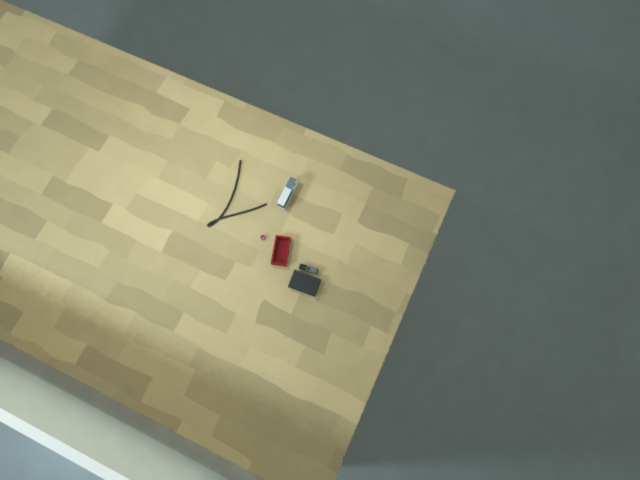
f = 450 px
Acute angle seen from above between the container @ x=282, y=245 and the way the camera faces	11 degrees
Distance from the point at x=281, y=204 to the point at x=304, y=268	18.4 cm
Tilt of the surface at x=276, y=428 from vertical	90 degrees
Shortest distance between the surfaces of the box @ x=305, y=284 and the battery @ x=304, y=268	0.8 cm
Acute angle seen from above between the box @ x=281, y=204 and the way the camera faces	27 degrees
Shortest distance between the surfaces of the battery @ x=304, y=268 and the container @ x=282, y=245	3.4 cm
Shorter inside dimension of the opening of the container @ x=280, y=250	3.2 cm
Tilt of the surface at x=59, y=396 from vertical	0 degrees
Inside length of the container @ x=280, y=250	6.9 cm
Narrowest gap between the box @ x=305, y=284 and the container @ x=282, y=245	2.5 cm
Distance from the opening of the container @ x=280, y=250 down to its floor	1.3 cm
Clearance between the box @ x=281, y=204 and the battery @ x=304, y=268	15.9 cm
